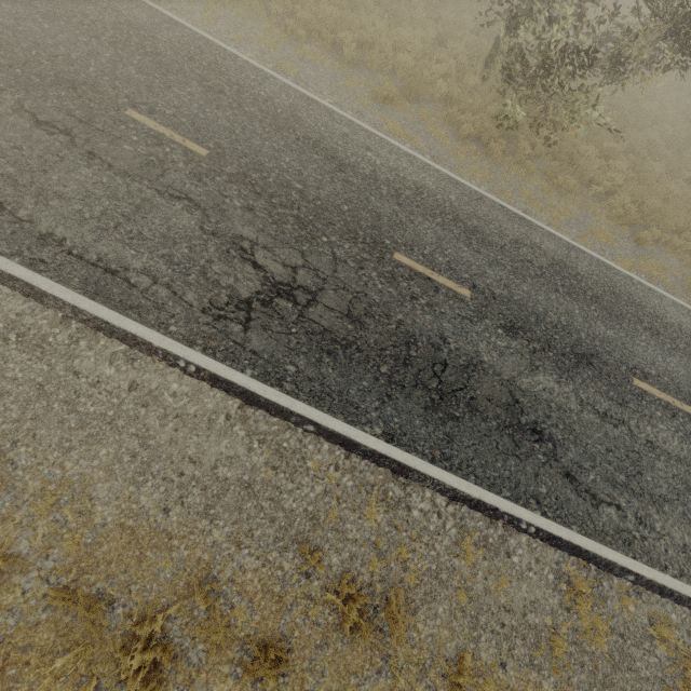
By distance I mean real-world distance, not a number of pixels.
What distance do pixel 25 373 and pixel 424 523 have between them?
5924mm

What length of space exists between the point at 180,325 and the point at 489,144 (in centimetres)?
989

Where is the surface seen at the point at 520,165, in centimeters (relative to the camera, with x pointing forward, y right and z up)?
(1041, 528, 541)

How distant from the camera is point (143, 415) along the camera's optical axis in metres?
4.73

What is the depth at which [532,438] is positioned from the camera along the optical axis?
20.2 feet

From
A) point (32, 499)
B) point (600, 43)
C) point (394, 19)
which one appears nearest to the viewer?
point (32, 499)

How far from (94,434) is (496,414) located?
615 centimetres

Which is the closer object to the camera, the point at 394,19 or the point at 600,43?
the point at 600,43

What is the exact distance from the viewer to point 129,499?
430cm

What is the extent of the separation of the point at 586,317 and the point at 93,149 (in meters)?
10.4

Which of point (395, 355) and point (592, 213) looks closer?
point (395, 355)

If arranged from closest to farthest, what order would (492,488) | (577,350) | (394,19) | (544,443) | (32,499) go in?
(32,499) < (492,488) < (544,443) < (577,350) < (394,19)

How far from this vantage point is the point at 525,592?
5.23 meters

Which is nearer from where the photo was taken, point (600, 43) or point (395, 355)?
point (395, 355)

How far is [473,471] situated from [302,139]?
754 cm

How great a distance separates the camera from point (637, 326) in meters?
8.34

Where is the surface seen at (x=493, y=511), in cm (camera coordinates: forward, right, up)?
(550, 236, -264)

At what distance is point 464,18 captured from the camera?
40.7 ft

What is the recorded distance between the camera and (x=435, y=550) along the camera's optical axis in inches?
201

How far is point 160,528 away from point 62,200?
5177 millimetres

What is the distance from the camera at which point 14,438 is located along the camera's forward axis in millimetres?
4227

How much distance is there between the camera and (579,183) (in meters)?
11.1

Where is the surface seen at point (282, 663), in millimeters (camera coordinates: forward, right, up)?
(4082, -746, -3757)
